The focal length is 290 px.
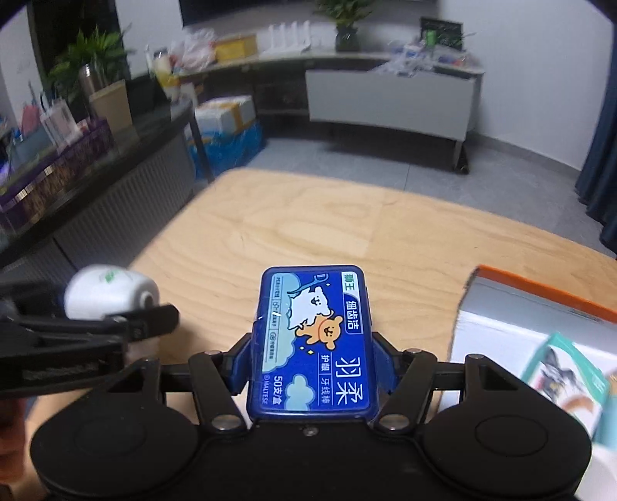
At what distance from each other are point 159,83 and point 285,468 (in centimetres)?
77.8

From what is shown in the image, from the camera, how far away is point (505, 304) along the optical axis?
168mm

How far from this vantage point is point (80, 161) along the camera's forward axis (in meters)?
0.31

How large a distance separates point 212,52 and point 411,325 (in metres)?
1.54

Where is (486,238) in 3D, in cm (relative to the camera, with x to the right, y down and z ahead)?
(17.5, -3.3, 24.9)

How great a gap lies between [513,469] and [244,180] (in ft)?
1.22

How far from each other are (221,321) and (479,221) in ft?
0.89

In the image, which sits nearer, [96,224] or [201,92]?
[96,224]

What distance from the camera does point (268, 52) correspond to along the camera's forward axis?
1089 millimetres

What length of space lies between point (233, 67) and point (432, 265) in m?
1.28

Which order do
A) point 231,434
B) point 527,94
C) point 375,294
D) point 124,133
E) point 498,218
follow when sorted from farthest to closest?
point 527,94, point 124,133, point 498,218, point 375,294, point 231,434

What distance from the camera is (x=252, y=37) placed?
1087mm

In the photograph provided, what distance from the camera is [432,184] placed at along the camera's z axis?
0.97 m

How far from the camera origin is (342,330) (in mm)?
122

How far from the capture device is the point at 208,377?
0.257ft

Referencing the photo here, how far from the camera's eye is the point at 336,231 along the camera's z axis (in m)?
0.27

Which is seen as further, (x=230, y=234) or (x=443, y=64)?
(x=443, y=64)

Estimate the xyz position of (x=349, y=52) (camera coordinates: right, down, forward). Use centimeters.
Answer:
(15.7, -89.2, 91.7)

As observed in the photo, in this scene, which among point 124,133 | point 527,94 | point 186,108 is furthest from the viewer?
point 527,94

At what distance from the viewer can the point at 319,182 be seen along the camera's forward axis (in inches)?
13.02

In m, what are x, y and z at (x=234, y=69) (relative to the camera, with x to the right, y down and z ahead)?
(-0.345, -0.905, 1.025)

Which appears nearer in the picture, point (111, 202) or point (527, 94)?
point (111, 202)

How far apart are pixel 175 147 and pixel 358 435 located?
66.1 cm
